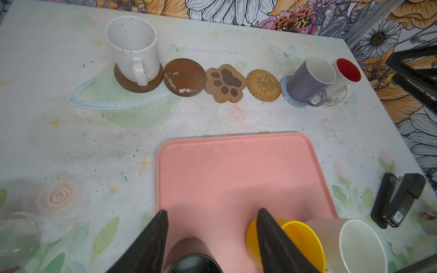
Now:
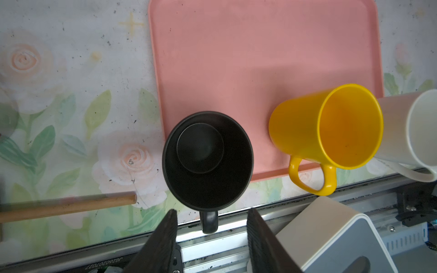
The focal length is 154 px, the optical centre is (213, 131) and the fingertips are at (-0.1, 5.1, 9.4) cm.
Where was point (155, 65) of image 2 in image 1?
[157, 193]
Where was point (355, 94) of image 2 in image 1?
[299, 225]
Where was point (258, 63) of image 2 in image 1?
[234, 185]
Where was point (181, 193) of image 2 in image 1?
out of view
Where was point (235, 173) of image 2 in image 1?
out of view
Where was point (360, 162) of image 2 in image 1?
out of view
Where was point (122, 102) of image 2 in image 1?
[127, 225]
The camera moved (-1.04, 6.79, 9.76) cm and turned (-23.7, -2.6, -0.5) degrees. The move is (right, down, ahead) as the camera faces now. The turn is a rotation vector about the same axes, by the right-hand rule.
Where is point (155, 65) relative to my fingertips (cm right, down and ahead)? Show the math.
Same point in image 1: (157, 193)
Lens distortion: small, but non-square pixels can throw off triangulation
Depth by eye ≈ 20.6 cm
Right of the camera ≈ -7.7 cm
Down from the camera ≈ -8.3 cm
From the fingertips = (right, down, depth) − fingertips = (-7.7, -8.3, 20.6) − (-0.1, 5.1, 9.4) = (-7.6, -13.4, 11.2) cm
Between the fingers? no
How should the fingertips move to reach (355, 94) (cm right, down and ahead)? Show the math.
Same point in image 1: (299, 225)
Lens distortion: small
With the camera's turn undone = (299, 225) rotated by (23.7, 2.6, 0.5) degrees = (295, 154)
Disparity in x = 295 − 355 = -60 px
Pixels from centre = 295 − 213 = 82 px
Depth = (focal length × move right − pixels from centre × move ahead) / disparity = (154 × (-1.04) − 82 × 9.76) / (-60) = (-160.16 − 800.32) / (-60) = -960.48 / (-60) = 16.0 cm
Right of the camera ≈ 14.9 cm
Down from the camera ≈ -3.6 cm
From the fingertips = (right, down, depth) − fingertips = (14.9, -3.6, 16.0) − (-0.1, 5.1, 9.4) = (15.0, -8.7, 6.6) cm
Between the fingers? no
